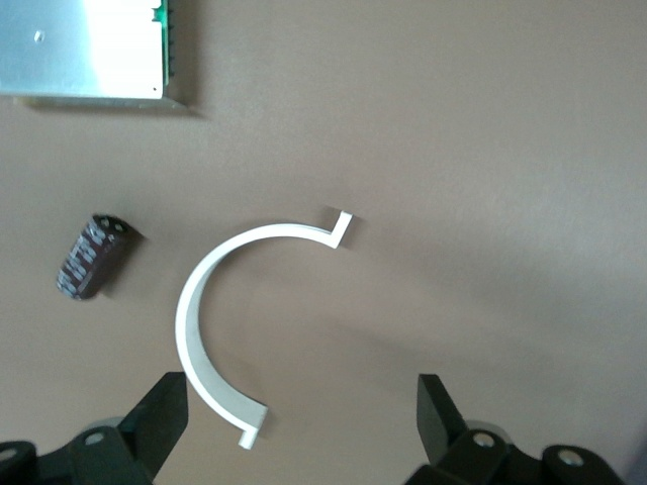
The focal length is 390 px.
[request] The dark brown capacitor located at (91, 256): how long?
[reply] 3 in
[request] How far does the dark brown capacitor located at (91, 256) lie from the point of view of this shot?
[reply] 11 in
